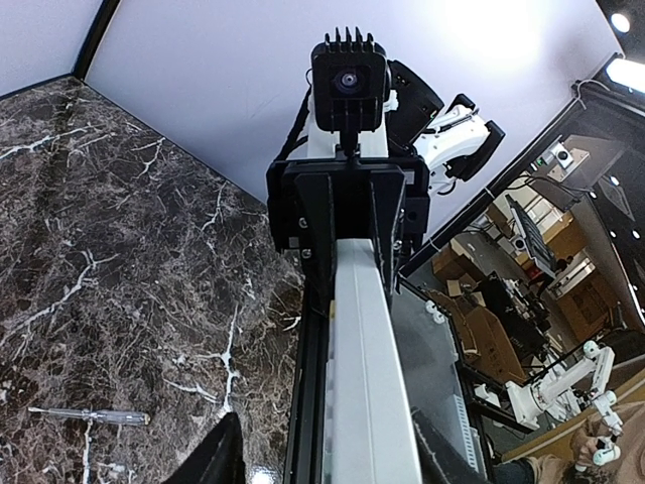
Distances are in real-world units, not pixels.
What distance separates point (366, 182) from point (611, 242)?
20.317 ft

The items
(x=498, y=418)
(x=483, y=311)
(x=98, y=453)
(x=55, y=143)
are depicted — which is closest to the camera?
(x=98, y=453)

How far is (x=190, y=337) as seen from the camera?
0.43 meters

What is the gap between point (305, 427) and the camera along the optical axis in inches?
17.28

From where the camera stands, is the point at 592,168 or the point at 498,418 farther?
the point at 498,418

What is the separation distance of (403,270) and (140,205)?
69.8cm

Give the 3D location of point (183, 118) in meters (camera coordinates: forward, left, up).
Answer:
(0.741, 0.306, 0.294)

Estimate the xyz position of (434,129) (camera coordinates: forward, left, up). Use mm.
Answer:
(394, -149, 141)

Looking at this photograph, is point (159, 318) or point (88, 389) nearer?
point (88, 389)

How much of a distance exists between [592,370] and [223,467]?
1.12 meters

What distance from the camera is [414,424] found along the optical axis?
0.255 feet

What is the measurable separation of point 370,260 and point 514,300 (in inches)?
150.35

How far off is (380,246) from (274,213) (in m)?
0.09

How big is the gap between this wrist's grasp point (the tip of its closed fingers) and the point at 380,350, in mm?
29

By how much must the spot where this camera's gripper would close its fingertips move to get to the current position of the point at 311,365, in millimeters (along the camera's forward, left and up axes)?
(439, 6, -141)

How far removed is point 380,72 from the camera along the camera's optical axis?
0.15 metres

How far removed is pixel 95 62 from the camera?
66.1 centimetres

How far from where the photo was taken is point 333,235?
16.9 centimetres

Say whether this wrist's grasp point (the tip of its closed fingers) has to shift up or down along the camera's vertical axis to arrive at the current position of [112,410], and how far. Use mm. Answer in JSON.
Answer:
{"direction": "down", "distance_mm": 121}

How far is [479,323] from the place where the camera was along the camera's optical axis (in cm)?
215.6

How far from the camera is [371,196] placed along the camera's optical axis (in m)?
0.18

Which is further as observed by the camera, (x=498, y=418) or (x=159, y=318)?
(x=498, y=418)

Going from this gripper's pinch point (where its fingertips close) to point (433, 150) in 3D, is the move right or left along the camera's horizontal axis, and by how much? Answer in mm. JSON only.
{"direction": "right", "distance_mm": 137}

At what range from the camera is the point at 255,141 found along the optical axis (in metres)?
0.77

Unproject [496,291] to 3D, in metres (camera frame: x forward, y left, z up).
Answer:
(3.390, -1.983, -0.525)

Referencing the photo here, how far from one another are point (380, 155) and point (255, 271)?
0.43 meters

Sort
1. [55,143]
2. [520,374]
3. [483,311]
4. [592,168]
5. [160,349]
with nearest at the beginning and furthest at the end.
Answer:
[160,349] < [55,143] < [592,168] < [520,374] < [483,311]
